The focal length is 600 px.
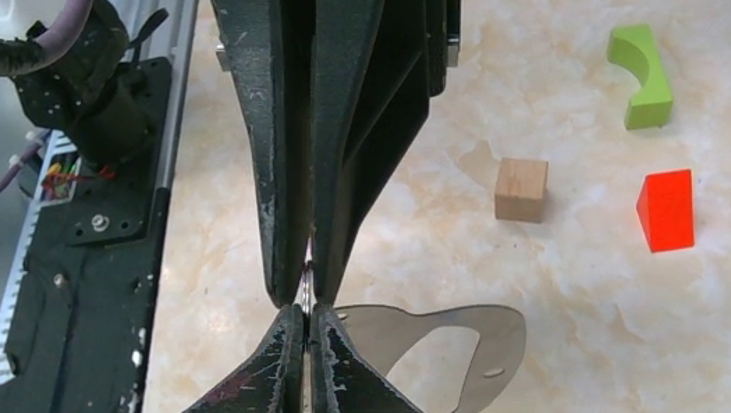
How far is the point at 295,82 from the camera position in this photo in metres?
0.15

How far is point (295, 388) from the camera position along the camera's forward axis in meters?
0.09

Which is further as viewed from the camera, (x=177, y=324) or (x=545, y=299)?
(x=177, y=324)

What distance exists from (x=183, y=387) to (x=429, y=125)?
10.30 inches

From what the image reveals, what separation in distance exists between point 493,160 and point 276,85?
318 millimetres

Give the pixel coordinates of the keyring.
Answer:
(504, 339)

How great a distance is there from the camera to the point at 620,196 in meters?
0.41

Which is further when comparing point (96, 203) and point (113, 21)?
point (96, 203)

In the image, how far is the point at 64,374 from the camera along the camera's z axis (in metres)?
0.41

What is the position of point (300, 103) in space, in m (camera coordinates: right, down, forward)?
(-0.016, -0.025, 0.149)

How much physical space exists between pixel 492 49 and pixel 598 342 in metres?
0.26

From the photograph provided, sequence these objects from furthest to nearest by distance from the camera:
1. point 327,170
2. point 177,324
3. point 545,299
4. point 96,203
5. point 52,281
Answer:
1. point 96,203
2. point 52,281
3. point 177,324
4. point 545,299
5. point 327,170

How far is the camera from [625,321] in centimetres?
35.9

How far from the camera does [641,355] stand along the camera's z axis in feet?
1.14

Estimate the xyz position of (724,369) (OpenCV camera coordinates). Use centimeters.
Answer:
(19.6, 8.9, 33.6)

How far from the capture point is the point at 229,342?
1.314 ft

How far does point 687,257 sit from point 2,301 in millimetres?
486

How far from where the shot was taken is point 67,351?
41.5 cm
